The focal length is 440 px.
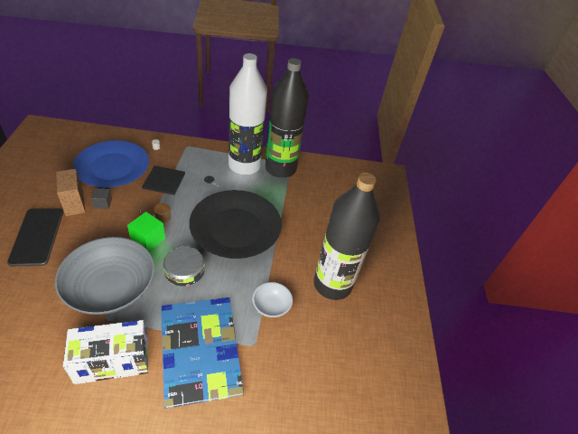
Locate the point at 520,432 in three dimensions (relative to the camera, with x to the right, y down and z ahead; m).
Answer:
(0.781, 0.727, 1.487)

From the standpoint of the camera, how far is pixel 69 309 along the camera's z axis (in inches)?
33.82

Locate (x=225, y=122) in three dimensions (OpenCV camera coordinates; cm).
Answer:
(-35.8, -53.1, 247.8)

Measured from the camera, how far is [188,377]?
78.3 centimetres

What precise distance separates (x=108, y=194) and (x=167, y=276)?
0.910 feet

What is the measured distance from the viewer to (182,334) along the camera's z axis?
837mm

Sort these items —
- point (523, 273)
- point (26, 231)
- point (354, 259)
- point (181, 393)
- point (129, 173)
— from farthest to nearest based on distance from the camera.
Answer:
1. point (523, 273)
2. point (129, 173)
3. point (26, 231)
4. point (354, 259)
5. point (181, 393)

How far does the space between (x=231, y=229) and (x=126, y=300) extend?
0.283m

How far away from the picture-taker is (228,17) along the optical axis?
92.24 inches

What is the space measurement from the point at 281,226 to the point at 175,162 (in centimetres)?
36.4

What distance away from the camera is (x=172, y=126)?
7.879 ft

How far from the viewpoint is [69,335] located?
0.745 metres

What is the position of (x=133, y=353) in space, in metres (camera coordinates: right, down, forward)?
(-0.260, 0.229, 0.737)

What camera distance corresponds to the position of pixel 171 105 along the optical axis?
2531 mm

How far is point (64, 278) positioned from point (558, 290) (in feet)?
5.736

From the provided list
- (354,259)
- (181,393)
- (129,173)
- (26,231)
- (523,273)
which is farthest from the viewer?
(523,273)

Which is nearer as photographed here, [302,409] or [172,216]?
[302,409]

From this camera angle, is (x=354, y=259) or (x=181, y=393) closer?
(x=181, y=393)

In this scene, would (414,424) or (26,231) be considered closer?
(414,424)

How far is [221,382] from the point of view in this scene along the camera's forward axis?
784 millimetres

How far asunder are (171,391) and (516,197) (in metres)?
2.133

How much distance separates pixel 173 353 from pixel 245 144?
20.90 inches

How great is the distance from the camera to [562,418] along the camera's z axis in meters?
1.537
